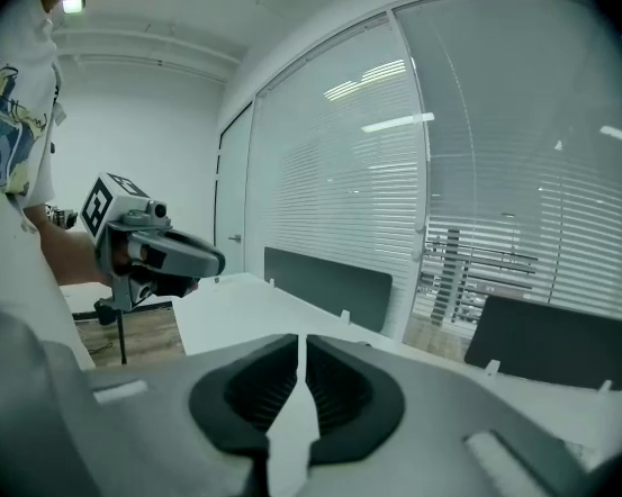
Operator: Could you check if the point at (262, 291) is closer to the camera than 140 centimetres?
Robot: yes
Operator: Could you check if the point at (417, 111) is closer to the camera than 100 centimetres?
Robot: yes
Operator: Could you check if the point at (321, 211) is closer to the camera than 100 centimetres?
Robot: yes
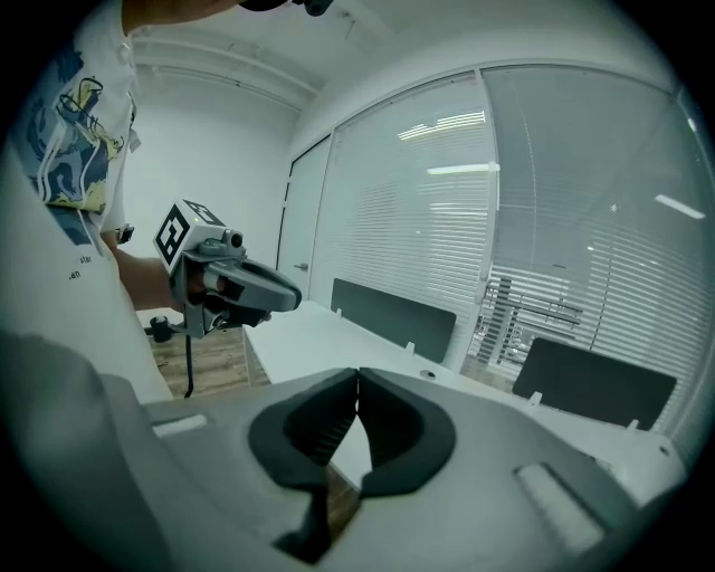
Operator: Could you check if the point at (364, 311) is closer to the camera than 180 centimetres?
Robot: yes
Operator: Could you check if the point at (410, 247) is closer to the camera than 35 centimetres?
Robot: no
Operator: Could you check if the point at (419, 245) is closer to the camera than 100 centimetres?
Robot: yes
